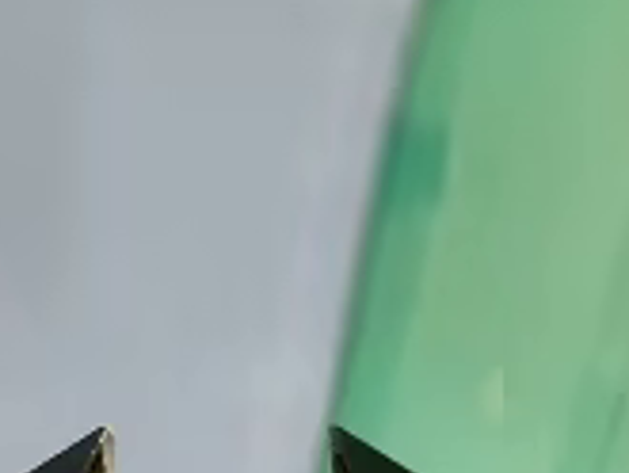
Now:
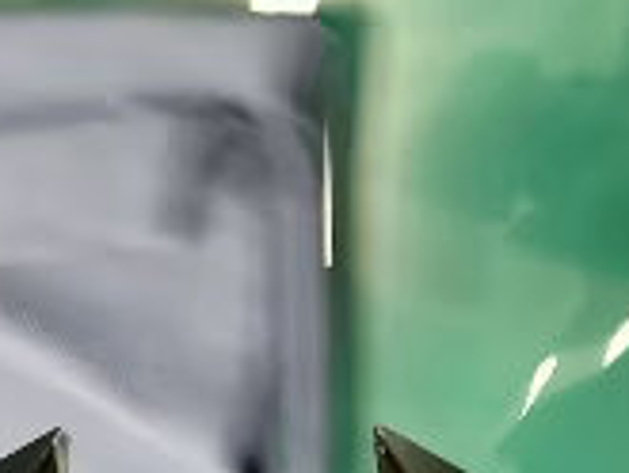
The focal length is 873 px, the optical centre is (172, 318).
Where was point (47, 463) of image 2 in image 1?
on the gripper
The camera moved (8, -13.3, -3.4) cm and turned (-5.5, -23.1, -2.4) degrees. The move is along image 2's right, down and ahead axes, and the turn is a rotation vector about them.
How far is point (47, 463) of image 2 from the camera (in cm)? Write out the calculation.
Match in image 1: it moves with the camera, so can't triangulate
Estimated depth ≈ 15.4 cm
